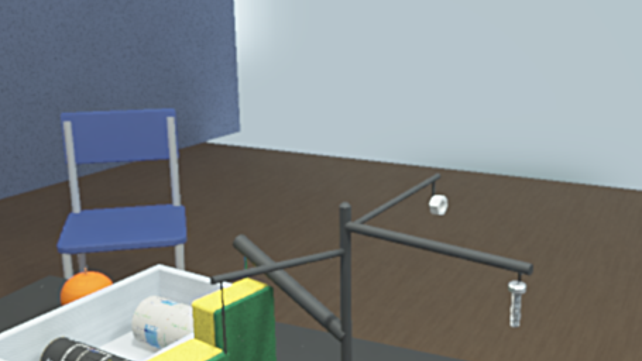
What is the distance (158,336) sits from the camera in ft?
3.35

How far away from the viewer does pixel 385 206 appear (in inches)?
26.28

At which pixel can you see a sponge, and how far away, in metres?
(241, 337), 0.684 metres

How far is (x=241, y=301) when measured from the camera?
0.68 metres

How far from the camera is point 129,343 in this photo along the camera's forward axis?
42.44 inches

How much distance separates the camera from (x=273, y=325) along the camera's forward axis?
713 mm
